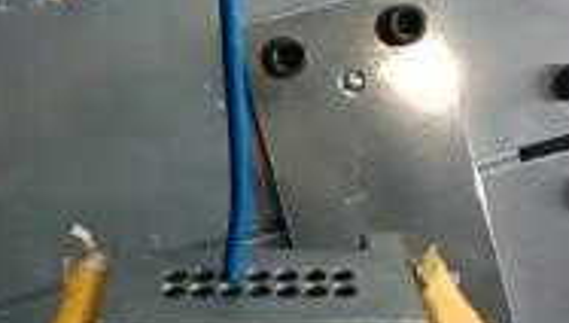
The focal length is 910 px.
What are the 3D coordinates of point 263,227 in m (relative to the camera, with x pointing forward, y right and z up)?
(0.228, -0.005, -0.016)

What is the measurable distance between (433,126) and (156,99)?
0.069m

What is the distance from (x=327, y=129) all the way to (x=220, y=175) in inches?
1.12

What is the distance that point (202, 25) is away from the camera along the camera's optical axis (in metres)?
0.221

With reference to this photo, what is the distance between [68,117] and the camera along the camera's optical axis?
0.218 meters

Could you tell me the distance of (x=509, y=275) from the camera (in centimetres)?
23.9

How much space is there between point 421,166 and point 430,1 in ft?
0.132

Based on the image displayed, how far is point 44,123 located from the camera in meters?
0.217

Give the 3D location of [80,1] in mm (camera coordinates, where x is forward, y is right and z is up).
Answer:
(216, -49, 38)

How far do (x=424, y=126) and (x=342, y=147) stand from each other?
0.021m

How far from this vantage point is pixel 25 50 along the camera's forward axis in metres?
0.215

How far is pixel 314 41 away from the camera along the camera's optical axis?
22.2 cm

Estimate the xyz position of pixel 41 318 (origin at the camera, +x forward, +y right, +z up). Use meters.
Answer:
(0.220, -0.059, -0.038)

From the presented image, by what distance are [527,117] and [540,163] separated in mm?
12

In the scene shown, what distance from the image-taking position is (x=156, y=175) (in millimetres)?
223

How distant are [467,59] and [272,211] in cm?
6.3

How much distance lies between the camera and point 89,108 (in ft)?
0.717

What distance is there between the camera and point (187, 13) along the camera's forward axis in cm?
22.1
